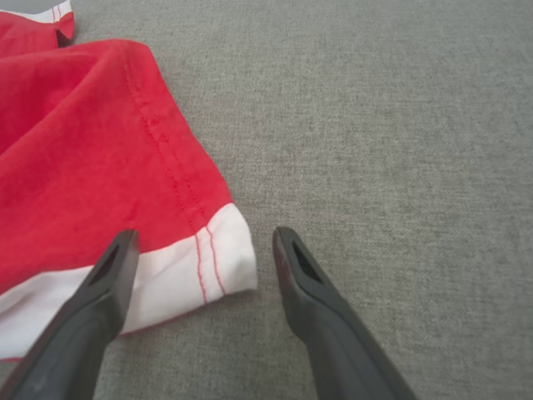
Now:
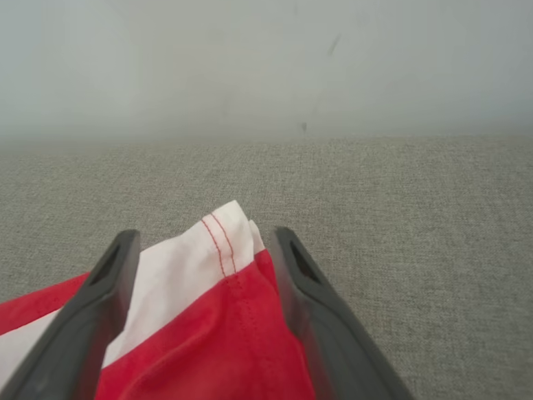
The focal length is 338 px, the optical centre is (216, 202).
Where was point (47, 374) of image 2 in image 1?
on the gripper
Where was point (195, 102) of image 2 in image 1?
out of view
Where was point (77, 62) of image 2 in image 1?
out of view
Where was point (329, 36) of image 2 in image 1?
out of view
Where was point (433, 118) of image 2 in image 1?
out of view
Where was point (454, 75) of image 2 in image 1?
out of view
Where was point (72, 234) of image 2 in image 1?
out of view
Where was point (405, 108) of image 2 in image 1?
out of view
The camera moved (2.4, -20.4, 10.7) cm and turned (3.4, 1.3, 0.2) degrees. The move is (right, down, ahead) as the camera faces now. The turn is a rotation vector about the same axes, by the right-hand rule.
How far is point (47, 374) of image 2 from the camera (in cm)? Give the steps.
Same point in image 1: it moves with the camera, so can't triangulate
Depth ≈ 6.3 cm
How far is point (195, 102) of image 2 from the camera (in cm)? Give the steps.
Same point in image 1: out of view, so can't triangulate
Depth ≈ 33.1 cm
